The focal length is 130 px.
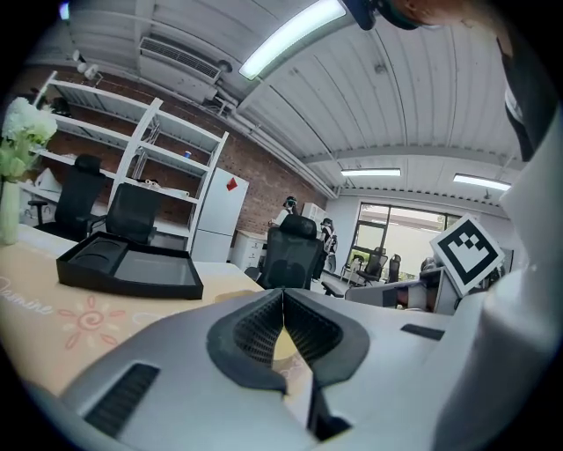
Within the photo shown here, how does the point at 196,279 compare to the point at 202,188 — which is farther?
the point at 202,188

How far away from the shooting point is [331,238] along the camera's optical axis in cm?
284.7

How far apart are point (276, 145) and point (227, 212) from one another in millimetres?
1565

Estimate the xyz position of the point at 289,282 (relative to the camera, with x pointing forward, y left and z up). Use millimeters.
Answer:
(1078, -75, -485)

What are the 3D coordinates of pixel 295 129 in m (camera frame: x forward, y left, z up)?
(2.159, -0.264, 1.804)

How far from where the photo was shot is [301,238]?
1157 mm

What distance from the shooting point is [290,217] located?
1170 mm

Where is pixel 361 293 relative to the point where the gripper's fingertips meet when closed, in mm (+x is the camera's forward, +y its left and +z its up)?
(37, -97, -36)

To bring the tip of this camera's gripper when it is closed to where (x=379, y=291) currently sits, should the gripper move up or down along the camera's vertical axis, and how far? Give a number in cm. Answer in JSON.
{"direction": "down", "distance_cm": 2.5}

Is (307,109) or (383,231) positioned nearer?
(307,109)

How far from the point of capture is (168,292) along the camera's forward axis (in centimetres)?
19.4

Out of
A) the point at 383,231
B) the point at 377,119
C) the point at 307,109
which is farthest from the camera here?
the point at 383,231

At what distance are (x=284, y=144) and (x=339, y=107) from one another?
1.512 metres

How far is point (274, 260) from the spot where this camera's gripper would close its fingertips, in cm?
101.9

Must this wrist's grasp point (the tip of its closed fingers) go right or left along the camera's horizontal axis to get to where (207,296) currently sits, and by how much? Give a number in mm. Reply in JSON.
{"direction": "left", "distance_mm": 178}

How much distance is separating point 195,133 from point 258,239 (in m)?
1.781

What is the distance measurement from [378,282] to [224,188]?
12.880 feet

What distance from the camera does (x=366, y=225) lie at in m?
3.637

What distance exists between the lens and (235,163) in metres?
2.211

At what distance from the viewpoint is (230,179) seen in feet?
5.405

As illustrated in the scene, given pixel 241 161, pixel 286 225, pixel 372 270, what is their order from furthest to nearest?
pixel 372 270, pixel 241 161, pixel 286 225

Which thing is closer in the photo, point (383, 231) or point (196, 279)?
point (196, 279)

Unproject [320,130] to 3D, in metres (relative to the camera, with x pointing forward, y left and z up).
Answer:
(2.018, -0.704, 1.684)

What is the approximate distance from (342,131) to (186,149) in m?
2.543

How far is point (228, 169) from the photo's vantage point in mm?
2147

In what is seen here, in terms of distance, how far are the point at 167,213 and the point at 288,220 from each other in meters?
1.771

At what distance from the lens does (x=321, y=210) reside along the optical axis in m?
3.778
